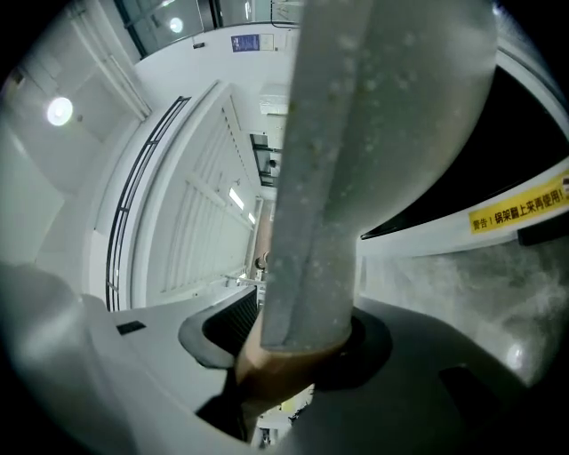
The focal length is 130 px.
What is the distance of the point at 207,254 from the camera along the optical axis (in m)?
2.813

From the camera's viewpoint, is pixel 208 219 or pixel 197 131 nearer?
pixel 197 131

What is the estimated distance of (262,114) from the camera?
7.608ft

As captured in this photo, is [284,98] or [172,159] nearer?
[172,159]

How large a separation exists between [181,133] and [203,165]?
80.0 cm

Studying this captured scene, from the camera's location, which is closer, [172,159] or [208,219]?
[172,159]

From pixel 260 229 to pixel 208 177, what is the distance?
339.8 centimetres

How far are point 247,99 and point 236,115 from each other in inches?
19.64

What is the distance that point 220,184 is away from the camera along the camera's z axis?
288.2cm

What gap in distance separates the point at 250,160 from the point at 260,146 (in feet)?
1.804

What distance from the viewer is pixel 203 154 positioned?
2.036 m

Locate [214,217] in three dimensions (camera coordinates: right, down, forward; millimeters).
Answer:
(-1674, -123, 2959)

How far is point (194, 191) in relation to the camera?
2.049 m

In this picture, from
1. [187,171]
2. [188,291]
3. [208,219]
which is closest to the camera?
[187,171]

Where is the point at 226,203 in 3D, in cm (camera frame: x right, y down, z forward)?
(-142.3, -44.5, 305.5)

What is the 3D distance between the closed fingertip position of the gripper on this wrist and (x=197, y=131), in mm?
2213

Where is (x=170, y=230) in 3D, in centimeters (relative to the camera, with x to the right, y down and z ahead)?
(-168.3, 11.9, 160.9)

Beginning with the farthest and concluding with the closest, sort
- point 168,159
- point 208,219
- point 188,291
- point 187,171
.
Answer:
1. point 208,219
2. point 188,291
3. point 187,171
4. point 168,159

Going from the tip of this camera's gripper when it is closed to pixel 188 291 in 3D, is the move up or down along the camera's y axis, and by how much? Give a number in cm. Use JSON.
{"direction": "down", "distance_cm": 111.9}

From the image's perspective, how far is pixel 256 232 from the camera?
549.6 centimetres

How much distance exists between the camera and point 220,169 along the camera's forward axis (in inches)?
108.08

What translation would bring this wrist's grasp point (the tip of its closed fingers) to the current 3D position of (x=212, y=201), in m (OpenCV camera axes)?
(-1.587, -0.513, 2.579)

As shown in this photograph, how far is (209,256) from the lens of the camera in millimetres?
2905

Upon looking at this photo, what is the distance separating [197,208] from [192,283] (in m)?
1.464

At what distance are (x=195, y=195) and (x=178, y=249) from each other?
95.7 cm

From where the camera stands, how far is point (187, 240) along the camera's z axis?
80.51 inches
